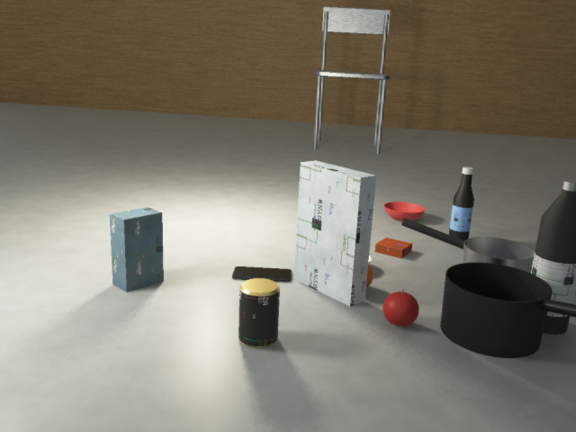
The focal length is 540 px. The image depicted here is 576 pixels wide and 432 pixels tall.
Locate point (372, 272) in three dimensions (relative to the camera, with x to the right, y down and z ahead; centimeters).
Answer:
(19.7, 13.1, 125.4)

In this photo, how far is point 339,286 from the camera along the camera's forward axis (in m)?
1.193

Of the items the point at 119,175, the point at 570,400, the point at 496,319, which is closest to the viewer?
the point at 570,400

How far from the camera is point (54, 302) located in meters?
1.141

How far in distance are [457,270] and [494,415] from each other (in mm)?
365

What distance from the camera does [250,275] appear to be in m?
1.302

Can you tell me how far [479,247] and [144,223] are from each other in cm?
84.1

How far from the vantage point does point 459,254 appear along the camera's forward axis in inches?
60.74

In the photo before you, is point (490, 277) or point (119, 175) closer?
point (490, 277)

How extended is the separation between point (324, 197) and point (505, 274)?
0.420 metres

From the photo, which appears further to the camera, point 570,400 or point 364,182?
point 364,182

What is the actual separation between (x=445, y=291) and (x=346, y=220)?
248 millimetres

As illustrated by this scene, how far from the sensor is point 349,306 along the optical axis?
3.864 ft

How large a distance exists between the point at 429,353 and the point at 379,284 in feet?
1.046

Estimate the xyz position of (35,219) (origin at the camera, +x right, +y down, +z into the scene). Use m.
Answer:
(-0.772, 0.010, 1.686)

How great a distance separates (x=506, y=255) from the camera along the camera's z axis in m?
1.388

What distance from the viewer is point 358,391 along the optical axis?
34.47 inches

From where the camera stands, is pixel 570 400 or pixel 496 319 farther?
pixel 496 319

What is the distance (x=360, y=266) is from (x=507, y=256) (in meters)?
0.468

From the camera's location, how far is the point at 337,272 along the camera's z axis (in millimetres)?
1193

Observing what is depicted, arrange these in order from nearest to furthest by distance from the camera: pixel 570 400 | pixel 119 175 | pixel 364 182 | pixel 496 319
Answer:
1. pixel 570 400
2. pixel 496 319
3. pixel 364 182
4. pixel 119 175

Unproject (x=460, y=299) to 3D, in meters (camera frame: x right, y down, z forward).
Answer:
(0.326, 0.158, 1.012)

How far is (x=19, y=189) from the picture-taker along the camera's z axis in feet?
6.641
